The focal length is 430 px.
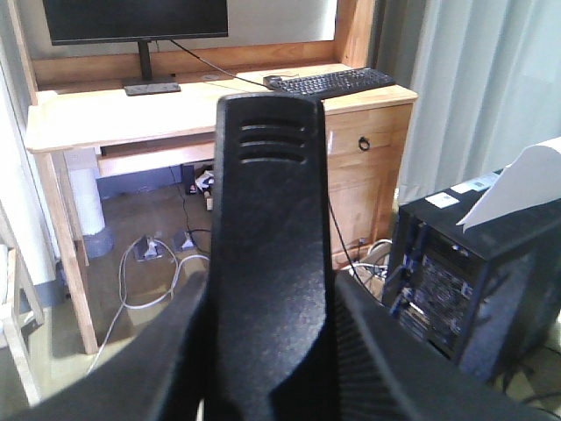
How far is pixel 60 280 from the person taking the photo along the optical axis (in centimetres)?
154.4

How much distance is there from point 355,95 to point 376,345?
4.568 feet

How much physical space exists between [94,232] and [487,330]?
146.1cm

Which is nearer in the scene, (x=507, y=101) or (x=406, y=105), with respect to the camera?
(x=406, y=105)

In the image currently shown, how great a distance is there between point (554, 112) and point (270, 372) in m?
1.597

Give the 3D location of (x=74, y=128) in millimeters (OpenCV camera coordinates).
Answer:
(-493, -156, 1097)

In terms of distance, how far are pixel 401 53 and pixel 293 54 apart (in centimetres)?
57.6

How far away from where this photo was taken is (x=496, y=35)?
1.532 meters

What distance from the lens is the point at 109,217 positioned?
2.050 meters

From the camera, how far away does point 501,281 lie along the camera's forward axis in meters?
1.007

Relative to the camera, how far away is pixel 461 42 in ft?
5.540

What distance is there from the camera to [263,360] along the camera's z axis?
0.096 m

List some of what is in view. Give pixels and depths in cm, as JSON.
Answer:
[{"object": "stapler", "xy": [266, 220], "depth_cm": 11.1}]

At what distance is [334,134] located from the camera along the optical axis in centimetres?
136.4

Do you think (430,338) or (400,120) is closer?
(430,338)

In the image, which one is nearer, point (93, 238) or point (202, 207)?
point (93, 238)

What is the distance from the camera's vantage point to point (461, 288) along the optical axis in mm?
1006

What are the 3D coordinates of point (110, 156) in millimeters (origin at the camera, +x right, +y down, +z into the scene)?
(-401, -85, 1091)
